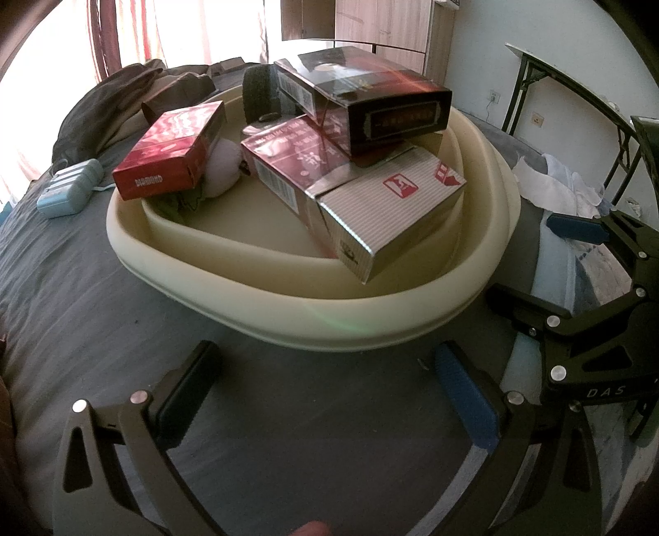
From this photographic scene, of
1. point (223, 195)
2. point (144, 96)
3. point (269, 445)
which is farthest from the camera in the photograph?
point (144, 96)

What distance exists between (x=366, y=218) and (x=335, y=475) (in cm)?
10.3

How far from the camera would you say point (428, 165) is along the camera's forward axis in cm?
9.1

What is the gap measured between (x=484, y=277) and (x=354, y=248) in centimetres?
5.3

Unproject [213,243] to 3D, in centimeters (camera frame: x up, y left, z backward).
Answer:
(1.1, 4.5, -9.3)

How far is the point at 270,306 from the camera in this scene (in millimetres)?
75

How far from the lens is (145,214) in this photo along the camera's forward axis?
12.0 cm

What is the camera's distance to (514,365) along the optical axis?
0.322 feet

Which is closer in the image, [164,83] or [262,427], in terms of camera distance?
[262,427]

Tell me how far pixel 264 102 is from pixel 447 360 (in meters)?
0.19

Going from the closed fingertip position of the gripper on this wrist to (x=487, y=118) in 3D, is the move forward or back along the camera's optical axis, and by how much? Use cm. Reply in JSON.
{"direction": "forward", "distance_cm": 126.7}

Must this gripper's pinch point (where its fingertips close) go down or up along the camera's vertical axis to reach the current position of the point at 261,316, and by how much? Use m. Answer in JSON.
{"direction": "up", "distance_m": 0.021}

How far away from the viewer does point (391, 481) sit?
0.256 ft

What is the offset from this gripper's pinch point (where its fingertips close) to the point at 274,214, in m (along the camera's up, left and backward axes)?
(0.069, 0.031, -0.017)

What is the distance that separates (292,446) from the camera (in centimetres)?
8.9

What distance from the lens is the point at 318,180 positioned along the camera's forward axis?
0.09m

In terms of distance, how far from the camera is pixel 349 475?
3.20 inches

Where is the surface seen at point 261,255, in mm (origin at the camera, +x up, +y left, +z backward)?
(6, 23, -90)

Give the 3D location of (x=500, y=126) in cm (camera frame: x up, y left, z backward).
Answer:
(111.6, -134.9, -136.1)

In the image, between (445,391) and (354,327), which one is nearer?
(354,327)

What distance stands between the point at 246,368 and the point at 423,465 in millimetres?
94

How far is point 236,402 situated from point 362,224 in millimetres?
94

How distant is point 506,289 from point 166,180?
0.19m

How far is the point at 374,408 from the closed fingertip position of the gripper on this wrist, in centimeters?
4.6

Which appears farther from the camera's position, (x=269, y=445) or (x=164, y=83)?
(x=164, y=83)

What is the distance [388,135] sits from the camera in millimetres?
90

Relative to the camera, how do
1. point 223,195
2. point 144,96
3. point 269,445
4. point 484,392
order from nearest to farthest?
point 484,392 → point 269,445 → point 223,195 → point 144,96
